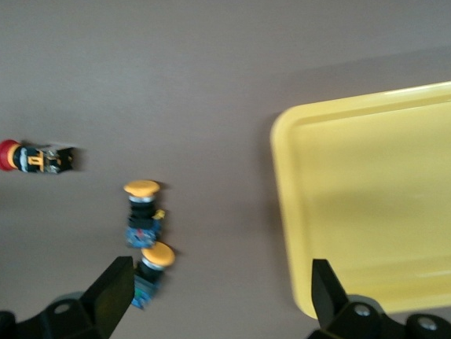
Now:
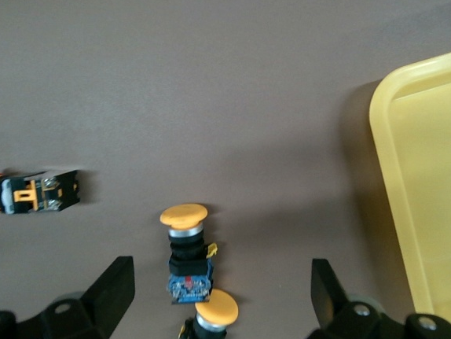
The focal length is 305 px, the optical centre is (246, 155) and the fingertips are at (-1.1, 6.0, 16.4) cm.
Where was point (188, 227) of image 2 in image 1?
[142, 196]
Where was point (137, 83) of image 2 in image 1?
[120, 91]
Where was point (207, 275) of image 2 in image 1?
[153, 231]
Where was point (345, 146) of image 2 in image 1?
[259, 154]
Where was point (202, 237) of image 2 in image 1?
[153, 204]
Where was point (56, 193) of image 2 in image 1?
[56, 161]
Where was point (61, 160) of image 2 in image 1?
[62, 138]
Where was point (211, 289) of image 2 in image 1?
[156, 241]
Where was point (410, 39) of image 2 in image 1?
[313, 84]
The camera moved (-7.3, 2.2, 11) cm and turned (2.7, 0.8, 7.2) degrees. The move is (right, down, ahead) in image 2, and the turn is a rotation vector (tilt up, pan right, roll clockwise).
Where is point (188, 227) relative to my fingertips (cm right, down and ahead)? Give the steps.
In image 1: (142, 196)
Lens distortion: small
With the camera's turn undone = (142, 196) rotated by (-2.7, -0.8, -7.2) degrees = (143, 224)
Shift in x = 143 − 188 = -45 px
Pixels from centre = 143 − 246 = -103 px
Depth = (focal length × move right − pixels from centre × move ahead) ÷ shift = (305 × (-7.3) − (-103) × 11) ÷ (-45) = (-2226.5 − (-1133)) ÷ (-45) = -1093.5 ÷ (-45) = 24.3 cm
Right of the camera = (x − centre x) × depth ÷ focal length = (188 − 246) × 24.3 ÷ 305 = -4.6 cm
Down from the camera = (y − centre y) × depth ÷ focal length = (227 − 155) × 24.3 ÷ 305 = 5.7 cm
Offset = (right, down, depth) − fingertips = (-4.6, 5.7, 24.3) − (-1.1, 6.0, 16.4) = (-3.5, -0.3, 7.9) cm
Between the fingers? no
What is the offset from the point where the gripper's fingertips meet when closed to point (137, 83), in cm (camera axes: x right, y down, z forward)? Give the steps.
In image 1: (120, 91)
Lens distortion: small
With the camera's turn undone = (120, 91) rotated by (-2.7, -0.8, -7.2) degrees = (110, 122)
Shift in y = 122 − 83 = 39 px
Pixels from centre = 122 − 155 = -33 px
Depth = (focal length × move down − pixels from centre × move ahead) ÷ shift = (305 × 2.2 − (-33) × 11) ÷ 39 = (671 − (-363)) ÷ 39 = 1034 ÷ 39 = 26.5 cm
Right of the camera = (x − centre x) × depth ÷ focal length = (137 − 246) × 26.5 ÷ 305 = -9.5 cm
Down from the camera = (y − centre y) × depth ÷ focal length = (83 − 155) × 26.5 ÷ 305 = -6.3 cm
Offset = (right, down, depth) − fingertips = (-9.5, -6.3, 26.5) − (-1.1, 6.0, 16.4) = (-8.4, -12.3, 10.1) cm
Between the fingers? no
